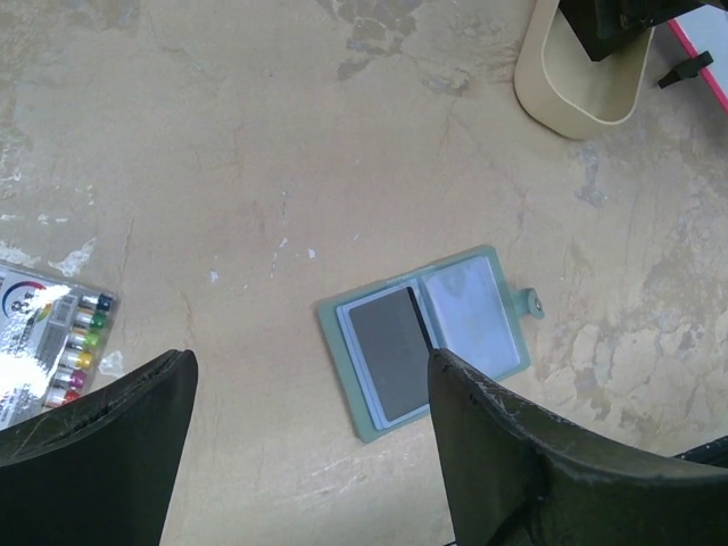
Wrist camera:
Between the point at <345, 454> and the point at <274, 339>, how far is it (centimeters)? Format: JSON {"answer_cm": 10}
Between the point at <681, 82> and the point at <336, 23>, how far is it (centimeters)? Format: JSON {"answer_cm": 37}
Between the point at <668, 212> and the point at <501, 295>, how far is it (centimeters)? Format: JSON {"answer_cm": 22}
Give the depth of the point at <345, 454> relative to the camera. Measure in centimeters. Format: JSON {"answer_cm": 34}
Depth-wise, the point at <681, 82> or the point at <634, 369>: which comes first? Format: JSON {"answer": "point at <634, 369>"}
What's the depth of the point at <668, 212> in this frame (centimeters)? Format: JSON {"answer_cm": 49}
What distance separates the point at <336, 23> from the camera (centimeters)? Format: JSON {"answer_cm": 39}
